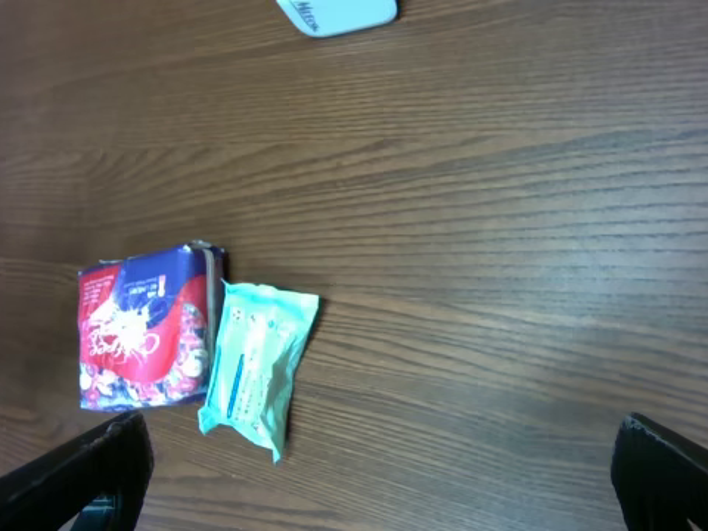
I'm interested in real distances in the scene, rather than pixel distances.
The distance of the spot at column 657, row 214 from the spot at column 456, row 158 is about 5 in.
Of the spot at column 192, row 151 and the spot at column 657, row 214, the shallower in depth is the spot at column 657, row 214.
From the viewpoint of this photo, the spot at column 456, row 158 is 13 in away.
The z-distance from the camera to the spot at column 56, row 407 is 20 in.
